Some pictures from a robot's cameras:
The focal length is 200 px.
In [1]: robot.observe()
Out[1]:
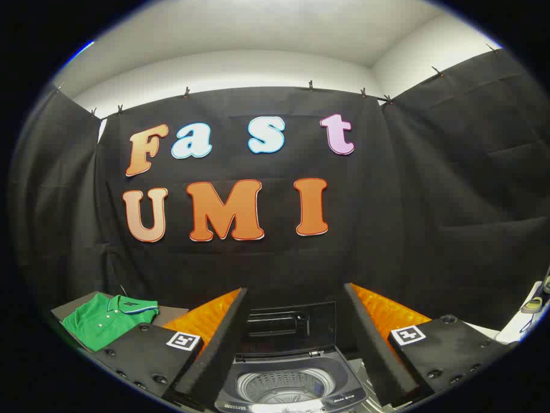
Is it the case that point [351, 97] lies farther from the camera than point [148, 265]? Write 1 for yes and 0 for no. 1
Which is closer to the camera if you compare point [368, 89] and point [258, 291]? point [258, 291]
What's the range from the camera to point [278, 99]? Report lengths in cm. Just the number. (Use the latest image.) 102.6
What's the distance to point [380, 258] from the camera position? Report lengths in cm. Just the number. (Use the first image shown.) 95.2
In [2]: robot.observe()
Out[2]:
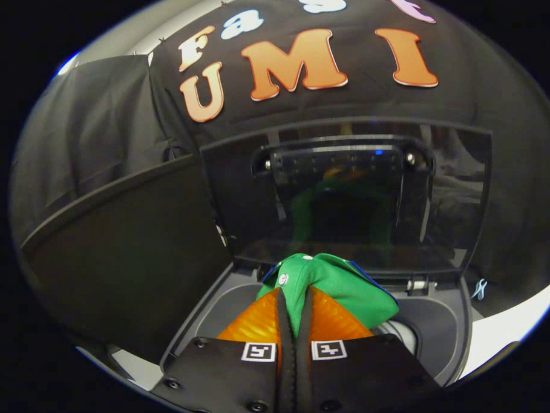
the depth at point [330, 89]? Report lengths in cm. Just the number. 54.8
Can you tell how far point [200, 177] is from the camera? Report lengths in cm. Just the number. 31.2
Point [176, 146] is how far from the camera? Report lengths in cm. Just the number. 99.4
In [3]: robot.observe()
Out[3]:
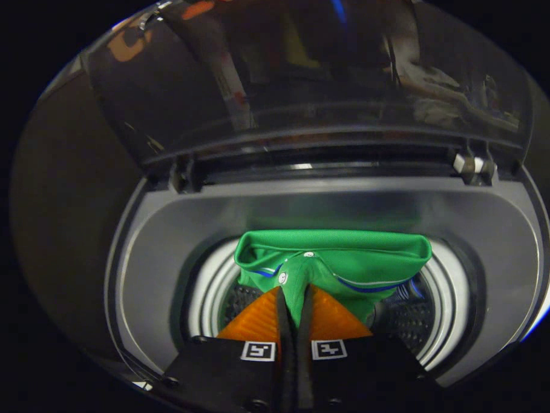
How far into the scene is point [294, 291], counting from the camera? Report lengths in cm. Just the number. 12.5
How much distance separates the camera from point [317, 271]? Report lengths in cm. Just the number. 14.4
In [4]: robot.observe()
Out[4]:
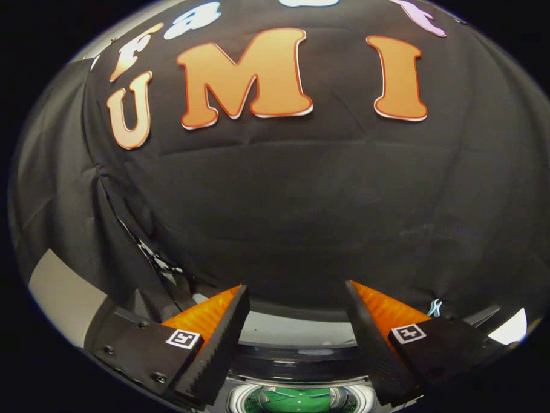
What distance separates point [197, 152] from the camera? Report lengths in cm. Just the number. 56.2
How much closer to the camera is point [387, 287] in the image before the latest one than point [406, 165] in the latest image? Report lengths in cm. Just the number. 31.3
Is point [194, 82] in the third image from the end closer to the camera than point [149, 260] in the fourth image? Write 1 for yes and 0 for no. 1
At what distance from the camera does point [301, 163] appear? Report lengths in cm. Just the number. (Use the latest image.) 51.9
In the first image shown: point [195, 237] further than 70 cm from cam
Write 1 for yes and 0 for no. 1
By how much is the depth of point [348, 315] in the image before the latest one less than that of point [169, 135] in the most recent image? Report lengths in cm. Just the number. 45.1
